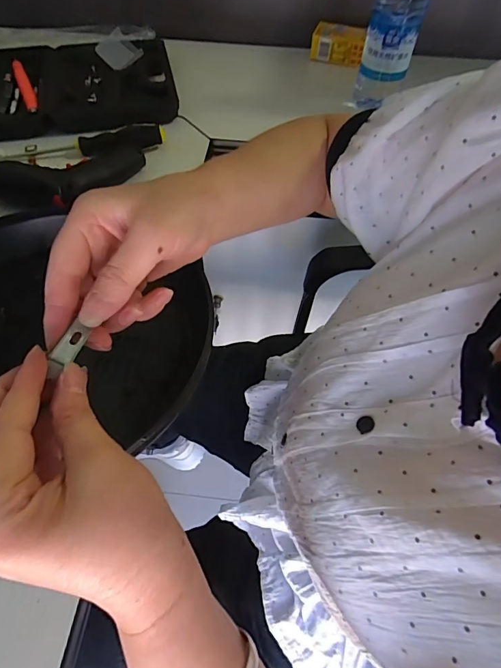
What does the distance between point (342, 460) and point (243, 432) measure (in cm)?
31.1

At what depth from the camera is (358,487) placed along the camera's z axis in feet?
0.741

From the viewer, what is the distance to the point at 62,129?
491mm

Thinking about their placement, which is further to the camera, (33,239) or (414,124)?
(33,239)

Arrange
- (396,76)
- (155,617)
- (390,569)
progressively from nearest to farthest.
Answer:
(155,617) < (390,569) < (396,76)

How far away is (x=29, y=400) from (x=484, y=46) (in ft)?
2.627

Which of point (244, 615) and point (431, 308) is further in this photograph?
point (244, 615)

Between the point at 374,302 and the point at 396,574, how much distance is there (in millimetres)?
154

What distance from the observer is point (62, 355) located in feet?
0.669

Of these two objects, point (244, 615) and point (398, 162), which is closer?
point (398, 162)

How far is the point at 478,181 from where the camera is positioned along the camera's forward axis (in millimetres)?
228

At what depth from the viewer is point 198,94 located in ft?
1.767

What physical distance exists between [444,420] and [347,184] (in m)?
0.183

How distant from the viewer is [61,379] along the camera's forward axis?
19.6 cm

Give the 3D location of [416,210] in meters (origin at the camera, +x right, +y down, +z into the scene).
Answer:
(0.111, -0.084, 0.261)

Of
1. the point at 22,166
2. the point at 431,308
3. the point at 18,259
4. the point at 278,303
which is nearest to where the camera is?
the point at 431,308

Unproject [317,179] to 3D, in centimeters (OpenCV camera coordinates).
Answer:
(6.1, -14.3, 35.3)

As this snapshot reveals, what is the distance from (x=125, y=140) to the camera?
1.518ft

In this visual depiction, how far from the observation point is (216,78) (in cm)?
56.7

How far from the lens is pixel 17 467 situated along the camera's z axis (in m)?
0.164

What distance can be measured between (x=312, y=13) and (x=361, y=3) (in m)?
0.086

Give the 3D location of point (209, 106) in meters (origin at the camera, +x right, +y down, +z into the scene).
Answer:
(-0.059, -0.325, 0.536)

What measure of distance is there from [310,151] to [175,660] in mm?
339
